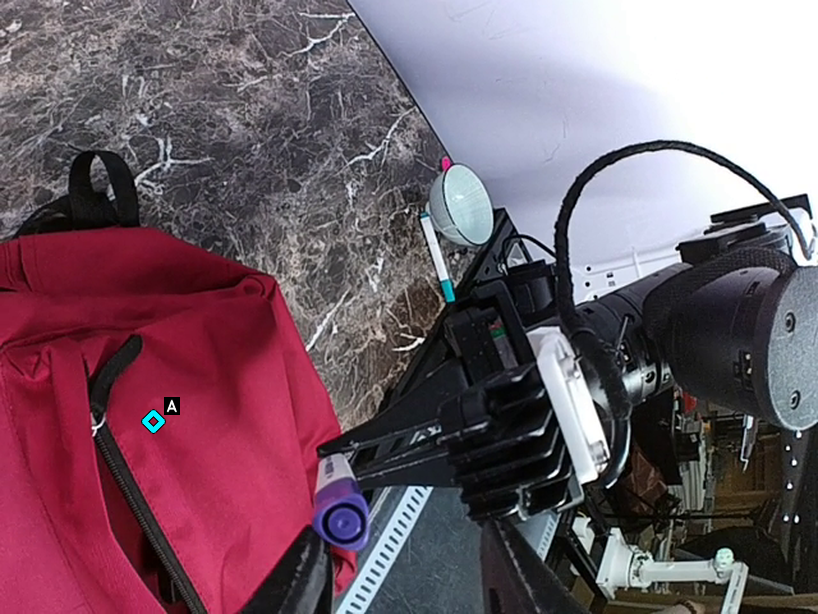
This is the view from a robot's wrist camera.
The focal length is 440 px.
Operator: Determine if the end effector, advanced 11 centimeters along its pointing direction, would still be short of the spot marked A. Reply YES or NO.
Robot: NO
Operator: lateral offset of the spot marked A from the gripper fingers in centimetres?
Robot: About 12 centimeters left, I think.
